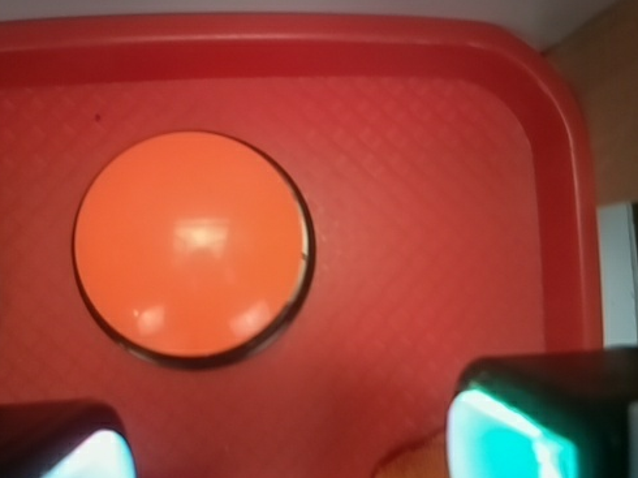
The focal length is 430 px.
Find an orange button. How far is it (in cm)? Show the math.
Pixel: (193, 239)
Edge pixels: (76, 263), (311, 234)
Size in pixels = √((311 - 76)² + (263 - 234)²) = 237 px
Physical size ≈ 7.2 cm
Depth = focal length × physical size / size in pixels = 430 × 7.2 / 237 = 13.1 cm
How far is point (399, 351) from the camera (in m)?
0.17
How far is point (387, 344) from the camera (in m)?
0.17
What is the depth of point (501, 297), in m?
0.18
